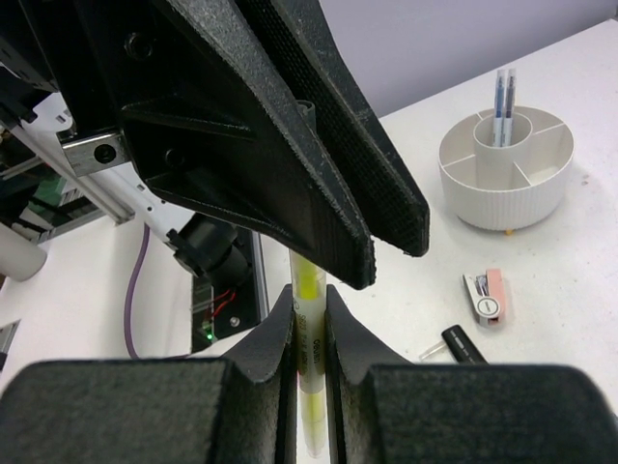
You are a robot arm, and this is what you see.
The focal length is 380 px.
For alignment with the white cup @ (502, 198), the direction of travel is right.
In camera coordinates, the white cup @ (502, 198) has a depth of 41.9 centimetres.
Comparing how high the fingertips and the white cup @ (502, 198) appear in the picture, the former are lower.
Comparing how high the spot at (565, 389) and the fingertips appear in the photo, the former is lower.
